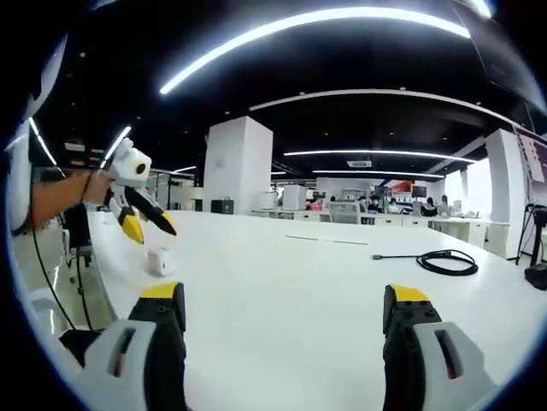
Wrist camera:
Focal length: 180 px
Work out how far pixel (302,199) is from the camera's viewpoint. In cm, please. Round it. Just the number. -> 286
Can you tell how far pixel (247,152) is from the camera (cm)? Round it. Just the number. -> 327
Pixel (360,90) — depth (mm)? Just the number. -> 2182
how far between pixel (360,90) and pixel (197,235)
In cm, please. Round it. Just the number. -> 293
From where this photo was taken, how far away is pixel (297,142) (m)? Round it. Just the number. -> 4.68
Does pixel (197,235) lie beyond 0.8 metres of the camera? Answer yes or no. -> No
